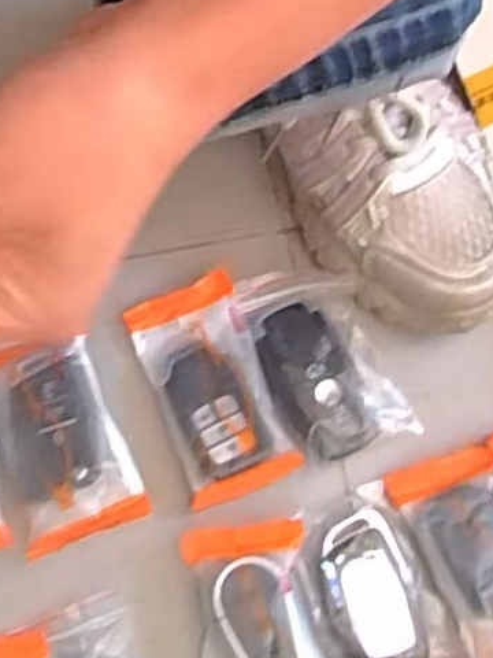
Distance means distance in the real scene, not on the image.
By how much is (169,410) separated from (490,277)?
16.0 cm

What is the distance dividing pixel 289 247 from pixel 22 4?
8.87 inches

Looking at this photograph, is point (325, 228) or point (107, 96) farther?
point (325, 228)

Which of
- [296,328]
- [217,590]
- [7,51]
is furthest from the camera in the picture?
[7,51]

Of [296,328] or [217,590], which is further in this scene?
[296,328]

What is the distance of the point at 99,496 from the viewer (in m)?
0.369

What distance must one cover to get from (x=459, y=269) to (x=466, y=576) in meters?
0.135

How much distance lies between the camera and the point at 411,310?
0.394 meters

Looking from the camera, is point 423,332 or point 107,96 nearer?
point 107,96

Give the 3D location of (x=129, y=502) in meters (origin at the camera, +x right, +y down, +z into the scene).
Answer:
(-0.051, 0.076, 0.369)

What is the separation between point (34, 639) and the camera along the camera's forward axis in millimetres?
358

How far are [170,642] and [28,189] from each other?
0.236 meters

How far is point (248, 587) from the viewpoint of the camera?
14.06 inches

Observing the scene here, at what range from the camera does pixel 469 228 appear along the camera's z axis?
15.00 inches

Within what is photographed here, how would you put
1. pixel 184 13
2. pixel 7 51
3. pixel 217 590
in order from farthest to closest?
pixel 7 51 → pixel 217 590 → pixel 184 13

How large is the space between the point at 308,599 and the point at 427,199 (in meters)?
0.185

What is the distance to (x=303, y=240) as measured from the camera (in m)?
0.420

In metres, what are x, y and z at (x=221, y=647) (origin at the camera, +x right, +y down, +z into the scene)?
(-0.011, 0.134, 0.355)

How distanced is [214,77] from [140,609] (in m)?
0.251

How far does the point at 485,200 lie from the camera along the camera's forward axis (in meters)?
0.387

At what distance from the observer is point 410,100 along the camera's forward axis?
0.357 metres

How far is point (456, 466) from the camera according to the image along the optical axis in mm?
391

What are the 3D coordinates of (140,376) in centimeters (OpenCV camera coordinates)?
(-5.0, 2.2, 39.9)
